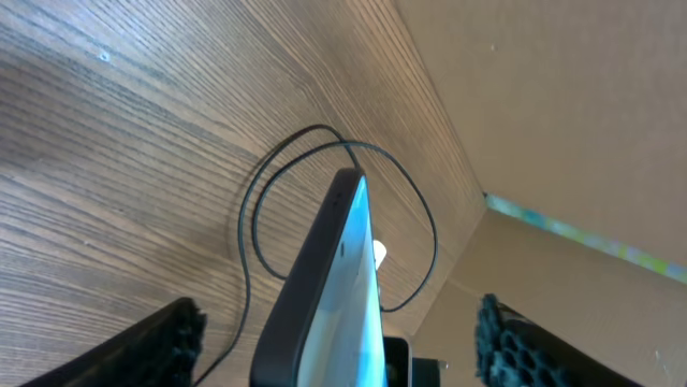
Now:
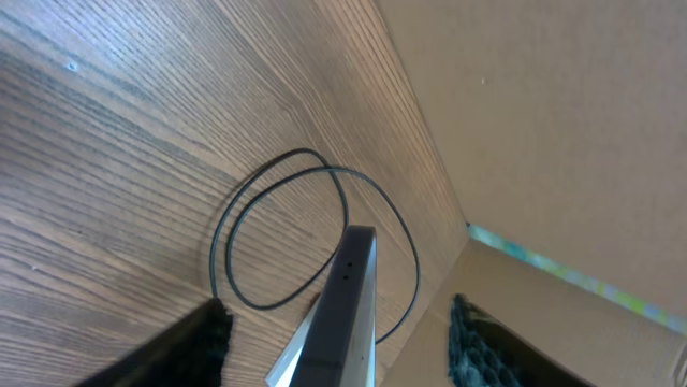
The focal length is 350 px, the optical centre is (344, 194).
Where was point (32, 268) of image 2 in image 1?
[84, 243]
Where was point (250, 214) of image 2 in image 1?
[272, 189]
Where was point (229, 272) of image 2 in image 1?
[256, 245]
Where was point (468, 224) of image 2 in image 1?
[485, 194]
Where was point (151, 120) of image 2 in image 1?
[177, 104]
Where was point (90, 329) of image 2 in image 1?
[136, 298]
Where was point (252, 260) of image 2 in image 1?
[277, 234]
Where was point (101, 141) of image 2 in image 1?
[134, 125]
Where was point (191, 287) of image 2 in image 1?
[222, 260]
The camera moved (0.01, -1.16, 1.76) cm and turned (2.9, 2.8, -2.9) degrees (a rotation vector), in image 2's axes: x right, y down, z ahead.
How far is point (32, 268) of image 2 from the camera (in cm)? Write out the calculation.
In image 1: (84, 243)
Lens distortion: small
Without the rotation = (84, 243) rotated by (-2.9, -2.8, 2.9) degrees = (52, 249)
Disparity in x = 52 − 32 = 20 px
Pixels from centre = 52 − 344 = -292 px
Depth = (focal length × move right − pixels from centre × move ahead) ÷ disparity = (350 × 0.01 − (-292) × 1.76) ÷ 20 = (3.5 − (-513.92)) ÷ 20 = 517.42 ÷ 20 = 25.9 cm
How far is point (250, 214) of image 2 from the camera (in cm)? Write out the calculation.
In image 1: (272, 189)
Lens distortion: small
Without the rotation = (272, 189) rotated by (-2.9, -2.8, 2.9) degrees = (254, 203)
Disparity in y = 203 − 214 = -11 px
Pixels from centre = 203 − 194 = 9 px
Depth = (focal length × move down − pixels from centre × move ahead) ÷ disparity = (350 × (-1.16) − 9 × 1.76) ÷ (-11) = (-406 − 15.84) ÷ (-11) = -421.84 ÷ (-11) = 38.3 cm
